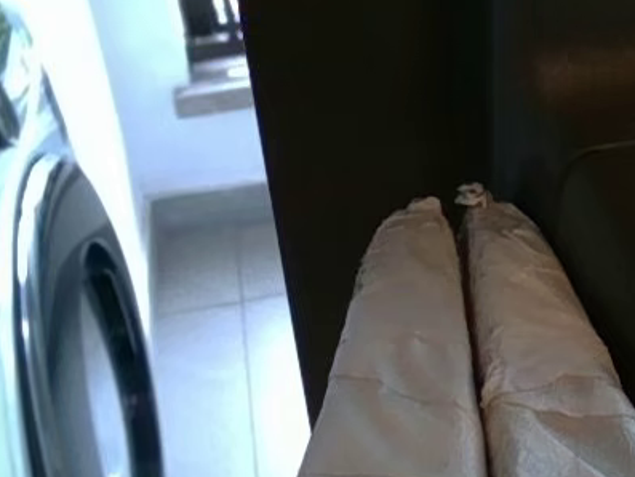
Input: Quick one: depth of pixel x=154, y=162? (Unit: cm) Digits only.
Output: 194.8
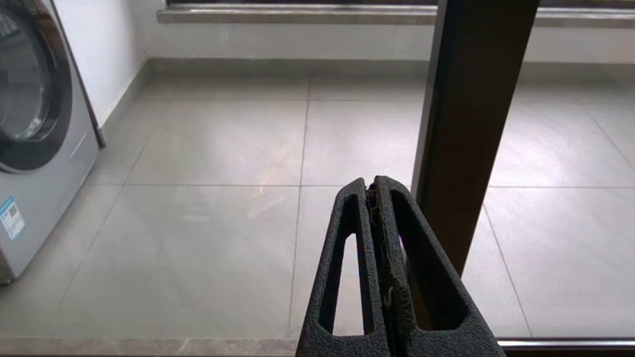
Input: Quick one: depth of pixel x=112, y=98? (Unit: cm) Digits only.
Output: 169.4
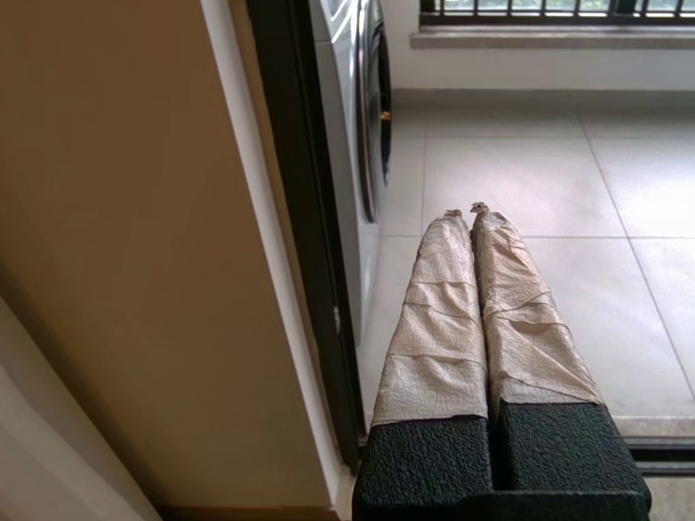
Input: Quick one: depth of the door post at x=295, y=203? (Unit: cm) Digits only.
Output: 61.8
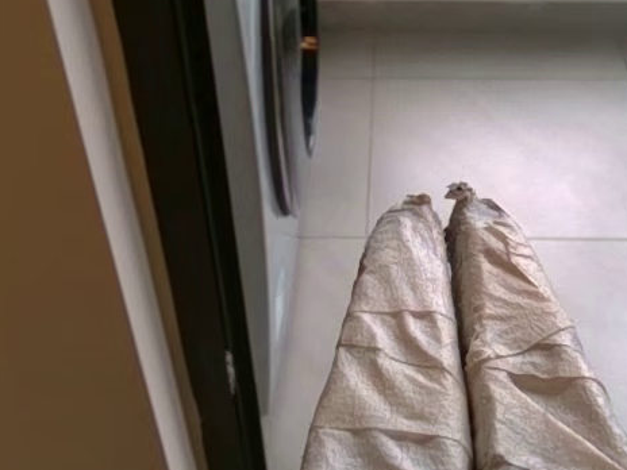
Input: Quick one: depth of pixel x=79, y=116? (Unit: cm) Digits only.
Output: 48.7
